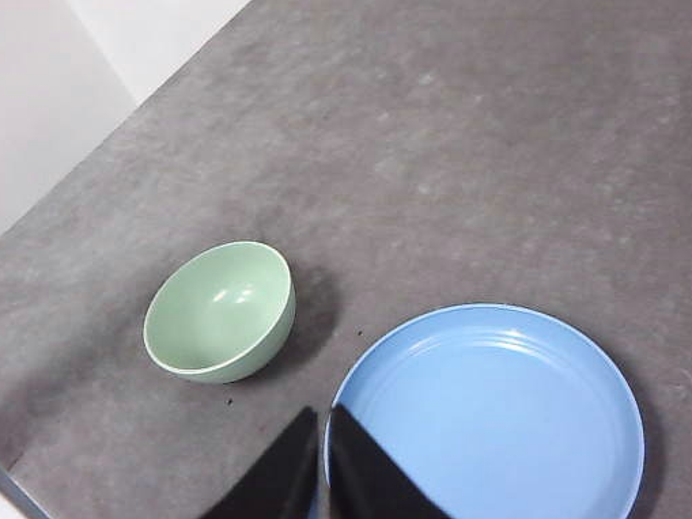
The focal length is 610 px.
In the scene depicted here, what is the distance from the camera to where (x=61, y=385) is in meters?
0.574

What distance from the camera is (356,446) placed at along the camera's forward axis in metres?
0.101

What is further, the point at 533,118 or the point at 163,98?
the point at 163,98

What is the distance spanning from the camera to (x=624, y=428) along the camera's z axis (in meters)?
0.385

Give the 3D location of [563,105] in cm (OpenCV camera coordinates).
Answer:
(20.8, -14.8, 60.5)

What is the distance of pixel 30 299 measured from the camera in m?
0.678

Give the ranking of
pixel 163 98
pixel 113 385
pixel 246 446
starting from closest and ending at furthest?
1. pixel 246 446
2. pixel 113 385
3. pixel 163 98

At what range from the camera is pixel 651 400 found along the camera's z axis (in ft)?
1.311

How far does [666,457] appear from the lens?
37.5 centimetres

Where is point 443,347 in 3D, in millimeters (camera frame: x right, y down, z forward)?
(73, 66, 460)

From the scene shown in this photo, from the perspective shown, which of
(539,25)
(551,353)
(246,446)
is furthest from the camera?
(539,25)

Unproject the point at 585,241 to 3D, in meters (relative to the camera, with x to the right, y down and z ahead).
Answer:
(0.188, -0.014, 0.493)

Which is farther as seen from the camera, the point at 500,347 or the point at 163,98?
the point at 163,98

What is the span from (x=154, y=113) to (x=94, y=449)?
51.6 centimetres

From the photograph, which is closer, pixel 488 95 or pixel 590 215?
pixel 590 215

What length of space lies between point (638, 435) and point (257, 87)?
0.631m

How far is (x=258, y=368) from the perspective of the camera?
490mm

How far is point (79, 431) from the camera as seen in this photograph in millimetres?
529

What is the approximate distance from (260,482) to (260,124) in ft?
2.314

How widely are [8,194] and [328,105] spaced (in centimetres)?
89.2

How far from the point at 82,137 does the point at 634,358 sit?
49.62 inches

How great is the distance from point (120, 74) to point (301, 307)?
1.040 m

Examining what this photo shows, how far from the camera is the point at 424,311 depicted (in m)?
0.498
